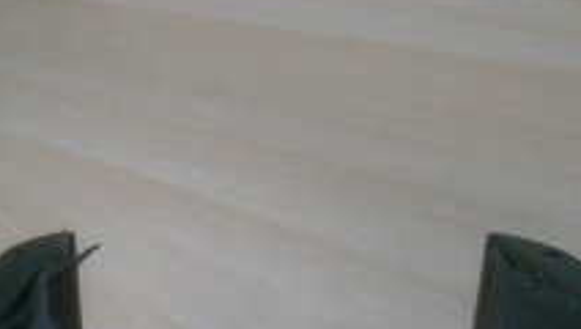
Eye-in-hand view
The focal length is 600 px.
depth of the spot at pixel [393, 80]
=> 19.9 cm
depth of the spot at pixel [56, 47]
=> 25.2 cm
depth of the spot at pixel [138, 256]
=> 17.3 cm
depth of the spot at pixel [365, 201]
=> 17.0 cm
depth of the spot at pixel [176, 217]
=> 18.0 cm
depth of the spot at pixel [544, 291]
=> 8.3 cm
